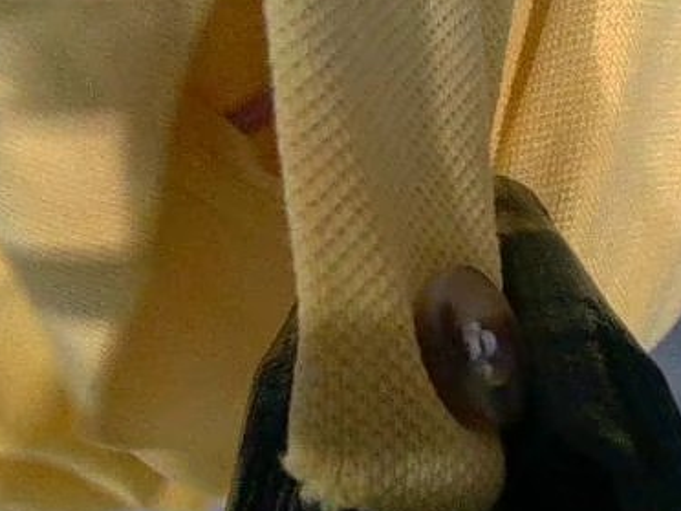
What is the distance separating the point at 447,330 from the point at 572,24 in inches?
2.10

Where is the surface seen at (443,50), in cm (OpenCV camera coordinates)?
(0.9, -1.8, 6.4)

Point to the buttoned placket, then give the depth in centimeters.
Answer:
[381,202], 6.1 centimeters

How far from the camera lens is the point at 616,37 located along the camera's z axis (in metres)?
0.096

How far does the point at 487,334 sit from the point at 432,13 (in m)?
0.028

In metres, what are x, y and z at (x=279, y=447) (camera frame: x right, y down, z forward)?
(-0.005, 0.015, 0.061)

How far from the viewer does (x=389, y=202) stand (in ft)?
0.202

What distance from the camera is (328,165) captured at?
0.194 feet

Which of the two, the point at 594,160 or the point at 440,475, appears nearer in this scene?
the point at 440,475

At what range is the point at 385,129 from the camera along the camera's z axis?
0.061m

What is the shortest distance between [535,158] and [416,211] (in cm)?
4.3

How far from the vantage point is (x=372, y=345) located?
0.197ft

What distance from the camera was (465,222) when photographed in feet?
0.219

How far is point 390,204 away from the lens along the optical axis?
0.202ft

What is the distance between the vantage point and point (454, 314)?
0.063 metres
